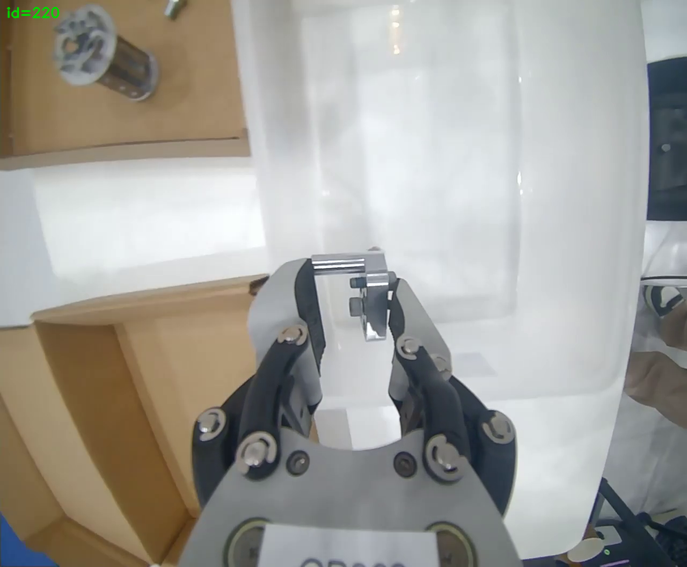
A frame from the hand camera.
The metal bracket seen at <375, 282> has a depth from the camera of 12.7cm.
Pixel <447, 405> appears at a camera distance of 7.2cm.
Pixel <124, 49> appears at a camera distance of 17.7cm.
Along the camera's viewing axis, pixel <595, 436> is 24.6cm out.
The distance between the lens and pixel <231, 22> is 18.9cm.
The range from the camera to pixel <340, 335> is 24.3cm.
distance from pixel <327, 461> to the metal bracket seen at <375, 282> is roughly 8.2cm
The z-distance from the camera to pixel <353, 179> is 21.4cm.
